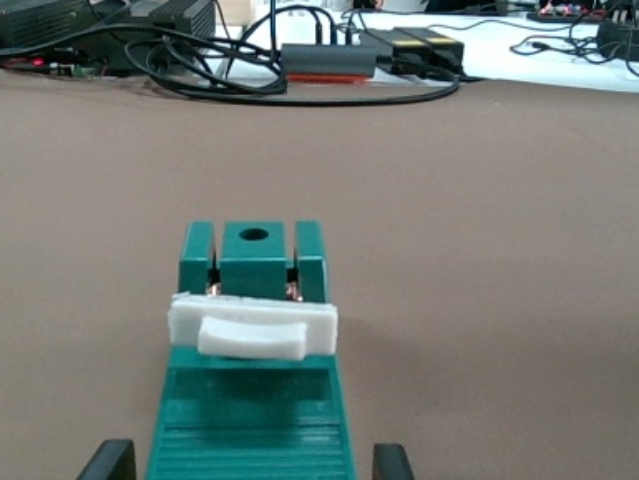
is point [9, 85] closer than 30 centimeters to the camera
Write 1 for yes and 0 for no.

0

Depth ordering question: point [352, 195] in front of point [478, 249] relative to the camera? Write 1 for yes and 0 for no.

0

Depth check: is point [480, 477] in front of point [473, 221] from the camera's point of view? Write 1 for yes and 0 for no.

1

